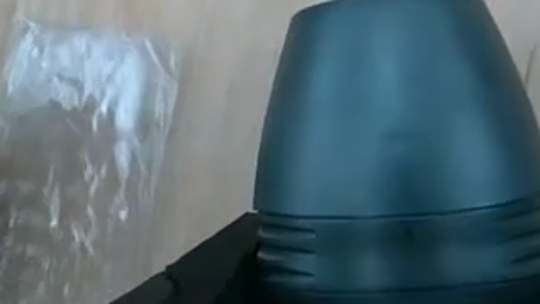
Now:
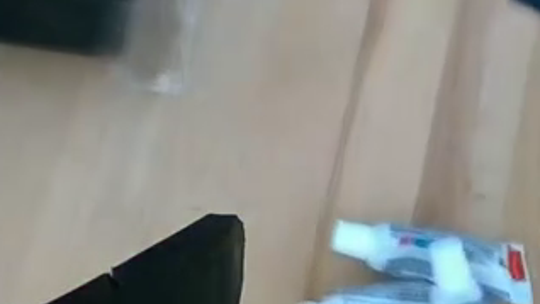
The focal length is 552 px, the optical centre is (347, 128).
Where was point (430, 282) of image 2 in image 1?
out of view
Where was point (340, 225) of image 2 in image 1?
out of view
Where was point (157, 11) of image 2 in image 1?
out of view
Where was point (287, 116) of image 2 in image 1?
out of view
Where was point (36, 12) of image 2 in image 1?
out of view
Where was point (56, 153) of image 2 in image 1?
out of view
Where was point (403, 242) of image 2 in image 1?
out of view
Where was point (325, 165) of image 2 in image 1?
out of view
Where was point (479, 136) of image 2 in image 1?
out of view
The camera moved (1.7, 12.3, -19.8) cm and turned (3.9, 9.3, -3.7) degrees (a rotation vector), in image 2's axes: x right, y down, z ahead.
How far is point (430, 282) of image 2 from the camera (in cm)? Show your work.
In image 1: out of view, so can't triangulate
Depth: about 25.9 cm
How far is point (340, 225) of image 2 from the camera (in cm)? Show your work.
In image 1: out of view, so can't triangulate
Depth: about 27.4 cm
